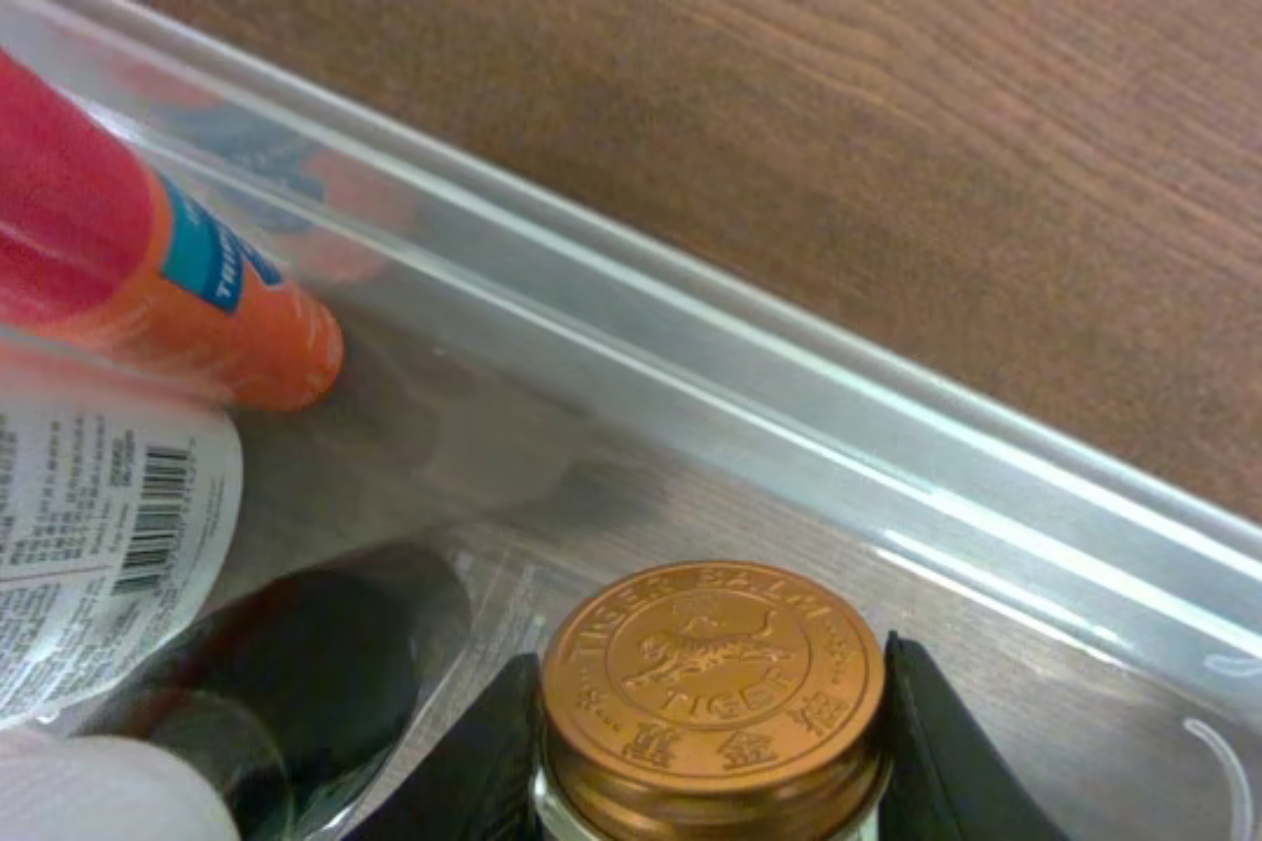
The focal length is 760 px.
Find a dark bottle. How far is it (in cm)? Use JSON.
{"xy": [281, 692], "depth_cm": 9.2}
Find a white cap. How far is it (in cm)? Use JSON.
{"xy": [94, 790], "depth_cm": 6.5}
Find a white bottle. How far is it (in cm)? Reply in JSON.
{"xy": [82, 468], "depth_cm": 11.0}
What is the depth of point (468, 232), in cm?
17.8
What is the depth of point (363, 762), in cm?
10.3
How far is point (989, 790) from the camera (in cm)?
6.1
